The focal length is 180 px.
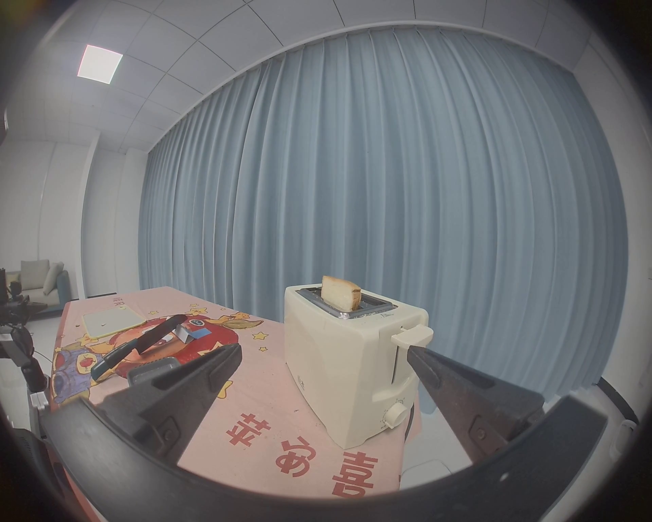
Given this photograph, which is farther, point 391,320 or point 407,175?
point 407,175

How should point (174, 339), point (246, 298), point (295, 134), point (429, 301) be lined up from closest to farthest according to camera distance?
point (174, 339) < point (429, 301) < point (295, 134) < point (246, 298)

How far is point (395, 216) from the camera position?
0.839m

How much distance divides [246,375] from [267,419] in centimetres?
11.0

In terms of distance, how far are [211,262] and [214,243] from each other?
175 mm

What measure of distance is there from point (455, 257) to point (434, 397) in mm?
896

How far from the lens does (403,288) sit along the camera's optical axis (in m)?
0.870

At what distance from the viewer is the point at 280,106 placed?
1.060 m

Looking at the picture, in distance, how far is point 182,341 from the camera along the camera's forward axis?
13.13 inches

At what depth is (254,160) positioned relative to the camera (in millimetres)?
1139

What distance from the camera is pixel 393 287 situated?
0.865 m

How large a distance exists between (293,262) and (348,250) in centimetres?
34.7

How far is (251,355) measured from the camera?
0.336 metres

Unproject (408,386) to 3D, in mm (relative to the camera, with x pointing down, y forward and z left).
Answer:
(152, 173, -99)

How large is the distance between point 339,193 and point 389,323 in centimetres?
87.7

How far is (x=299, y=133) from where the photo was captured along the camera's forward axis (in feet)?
3.298

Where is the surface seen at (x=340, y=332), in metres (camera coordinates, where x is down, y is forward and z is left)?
(0.070, 0.164, -0.014)

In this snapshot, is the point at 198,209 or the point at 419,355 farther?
the point at 198,209

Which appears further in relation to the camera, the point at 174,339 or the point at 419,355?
the point at 174,339

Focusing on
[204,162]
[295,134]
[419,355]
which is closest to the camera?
[419,355]

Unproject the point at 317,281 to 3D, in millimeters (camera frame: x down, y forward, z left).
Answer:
(121, 987, 47)

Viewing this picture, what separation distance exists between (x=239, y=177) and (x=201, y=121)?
1360mm

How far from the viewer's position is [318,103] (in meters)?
0.917
